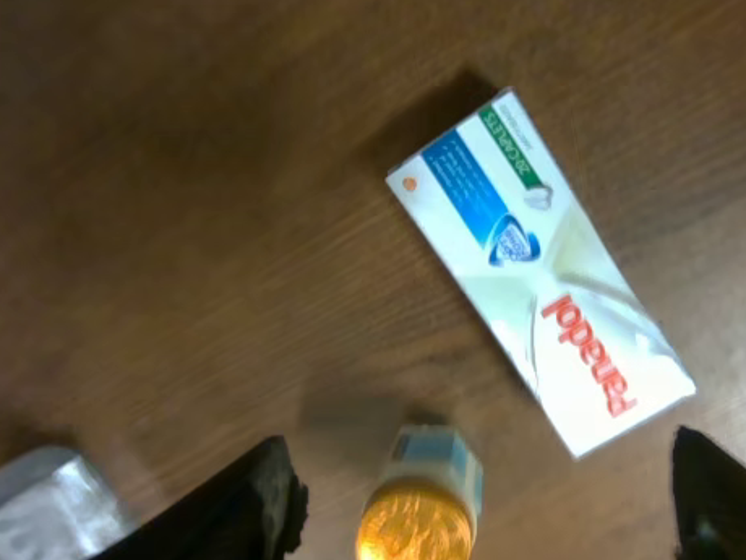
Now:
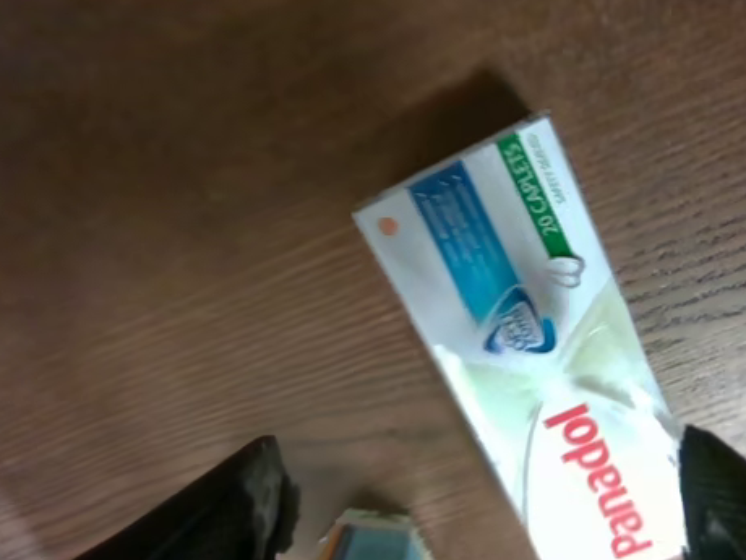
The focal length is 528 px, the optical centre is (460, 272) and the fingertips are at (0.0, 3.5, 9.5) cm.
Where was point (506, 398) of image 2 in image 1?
[510, 299]
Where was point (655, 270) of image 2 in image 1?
[615, 200]
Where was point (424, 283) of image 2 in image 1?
[440, 221]
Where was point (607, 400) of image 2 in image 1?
[584, 289]
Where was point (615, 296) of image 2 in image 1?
[579, 211]
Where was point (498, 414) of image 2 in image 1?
[506, 312]
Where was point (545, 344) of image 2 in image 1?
[533, 253]
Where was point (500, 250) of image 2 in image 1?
[491, 189]
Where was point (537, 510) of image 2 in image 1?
[547, 386]
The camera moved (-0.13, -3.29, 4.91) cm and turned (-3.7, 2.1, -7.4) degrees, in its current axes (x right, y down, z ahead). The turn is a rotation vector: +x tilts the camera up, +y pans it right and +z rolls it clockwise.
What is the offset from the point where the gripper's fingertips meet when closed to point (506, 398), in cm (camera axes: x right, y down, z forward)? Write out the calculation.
Match in image 1: (510, 299)
Lens distortion: small
Corrected for the turn = (510, 299) rotated by (3.7, -2.1, 7.4) degrees = (489, 270)
Disparity in y = 270 - 398 = -128 px
Pixels from centre = 270 - 272 = -2 px
Depth = (focal length × move down - pixels from centre × move ahead) / disparity = (528 × (-3.29) - (-2) × 4.91) / (-128) = (-1737.12 - (-9.82)) / (-128) = -1727.3 / (-128) = 13.5 cm
Right of the camera = (x - centre x) × depth / focal length = (506 - 460) × 13.5 / 528 = 1.2 cm
Down from the camera = (y - centre y) × depth / focal length = (398 - 272) × 13.5 / 528 = 3.2 cm
From the fingertips = (right, down, depth) - fingertips = (1.2, 3.2, 13.5) - (0.0, 3.5, 9.5) = (1.2, -0.3, 4.0) cm
Between the fingers? no
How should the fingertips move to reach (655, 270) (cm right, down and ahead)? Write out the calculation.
Match in image 1: (615, 200)
Lens distortion: small
Corrected for the turn = (615, 200) rotated by (3.7, -2.1, 7.4) degrees = (606, 185)
Disparity in y = 185 - 270 = -85 px
Pixels from centre = 185 - 272 = -87 px
Depth = (focal length × move down - pixels from centre × move ahead) / disparity = (528 × (-3.29) - (-87) × 4.91) / (-85) = (-1737.12 - (-427.17)) / (-85) = -1309.95 / (-85) = 15.4 cm
Right of the camera = (x - centre x) × depth / focal length = (655 - 460) × 15.4 / 528 = 5.7 cm
Down from the camera = (y - centre y) × depth / focal length = (270 - 272) × 15.4 / 528 = -0.1 cm
From the fingertips = (right, down, depth) - fingertips = (5.7, -0.1, 15.4) - (0.0, 3.5, 9.5) = (5.7, -3.6, 5.9) cm
Between the fingers? no
